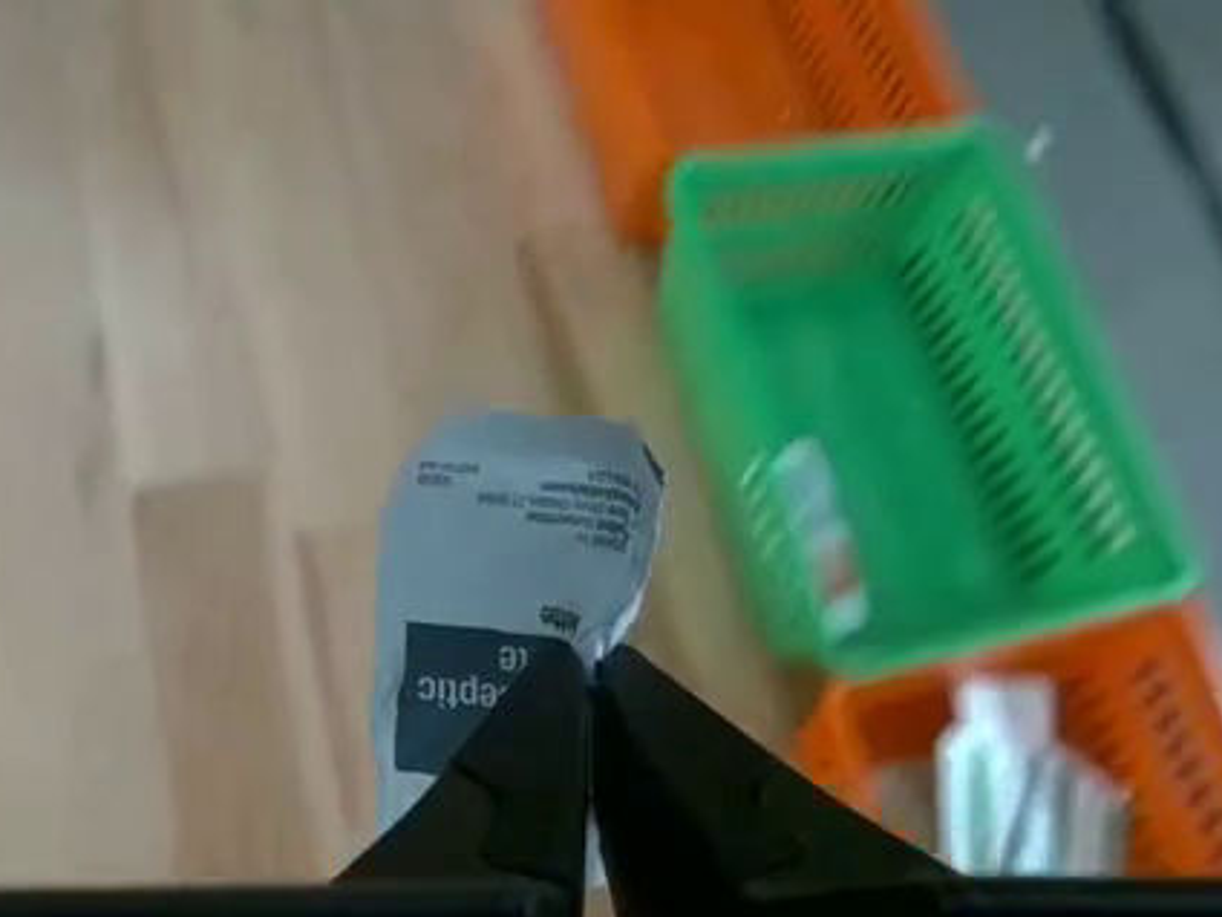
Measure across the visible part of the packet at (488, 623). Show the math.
Actual span: about 3.0 cm
Opposite edges: (378, 616), (623, 632)
Span in the image = sqrt((623 - 378)^2 + (632 - 616)^2) = 246 px
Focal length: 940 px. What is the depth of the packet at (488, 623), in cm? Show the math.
Distance = focal length * actual span / span in the image = 940 * 3.0 / 246 = 11.5 cm
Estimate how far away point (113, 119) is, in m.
0.312
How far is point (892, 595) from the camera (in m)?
0.296
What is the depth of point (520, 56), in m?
0.346
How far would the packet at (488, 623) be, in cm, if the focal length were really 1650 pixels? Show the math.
Distance = focal length * actual span / span in the image = 1650 * 3.0 / 246 = 20.1 cm
